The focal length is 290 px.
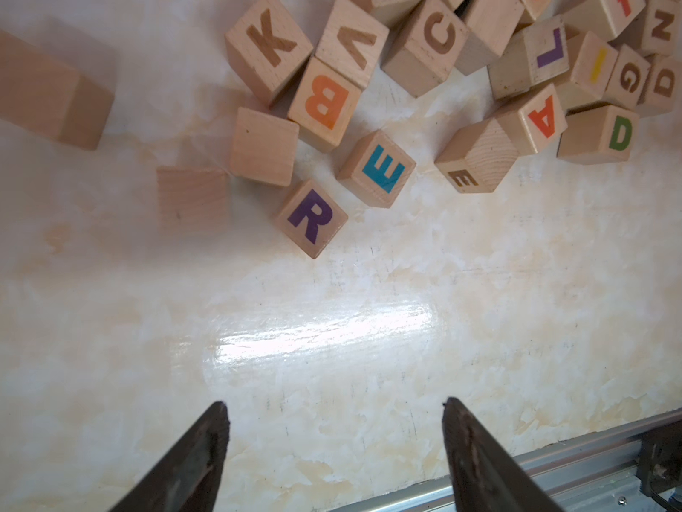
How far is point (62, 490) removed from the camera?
0.164 meters

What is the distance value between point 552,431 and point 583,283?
0.135 meters

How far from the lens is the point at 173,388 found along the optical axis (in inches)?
6.79

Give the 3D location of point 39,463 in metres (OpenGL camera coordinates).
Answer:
(-0.172, -0.110, -0.158)

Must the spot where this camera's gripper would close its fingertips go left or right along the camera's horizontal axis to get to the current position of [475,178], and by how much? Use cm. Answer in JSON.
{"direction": "right", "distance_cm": 8.5}

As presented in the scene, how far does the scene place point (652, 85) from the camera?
0.194 metres

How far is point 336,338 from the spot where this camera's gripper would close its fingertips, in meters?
0.102

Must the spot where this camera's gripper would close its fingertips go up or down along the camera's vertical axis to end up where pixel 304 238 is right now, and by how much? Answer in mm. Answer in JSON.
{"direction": "up", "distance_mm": 58}

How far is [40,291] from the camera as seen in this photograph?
0.144 meters

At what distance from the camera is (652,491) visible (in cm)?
31.5

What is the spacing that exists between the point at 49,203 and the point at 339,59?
0.526 ft

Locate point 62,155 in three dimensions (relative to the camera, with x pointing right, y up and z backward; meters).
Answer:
(-0.139, 0.047, -0.137)

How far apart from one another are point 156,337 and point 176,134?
10.8 cm

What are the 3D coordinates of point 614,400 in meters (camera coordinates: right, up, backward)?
(0.272, -0.134, -0.296)

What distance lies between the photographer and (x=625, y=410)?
0.303 m

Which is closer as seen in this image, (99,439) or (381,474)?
(99,439)

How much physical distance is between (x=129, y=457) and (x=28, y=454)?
0.050 metres

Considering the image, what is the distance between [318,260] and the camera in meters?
0.184

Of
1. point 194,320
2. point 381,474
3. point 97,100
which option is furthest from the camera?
point 381,474

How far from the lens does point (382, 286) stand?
7.89 inches

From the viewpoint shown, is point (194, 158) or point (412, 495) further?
point (412, 495)

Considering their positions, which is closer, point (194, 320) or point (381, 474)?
point (194, 320)

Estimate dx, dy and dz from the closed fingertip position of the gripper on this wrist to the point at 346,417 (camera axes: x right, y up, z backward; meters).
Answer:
(0.007, -0.061, -0.115)

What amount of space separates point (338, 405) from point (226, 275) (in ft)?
0.384

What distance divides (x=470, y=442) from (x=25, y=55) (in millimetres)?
203

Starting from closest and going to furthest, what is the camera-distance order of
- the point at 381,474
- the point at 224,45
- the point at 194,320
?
the point at 224,45
the point at 194,320
the point at 381,474

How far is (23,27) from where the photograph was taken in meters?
0.125
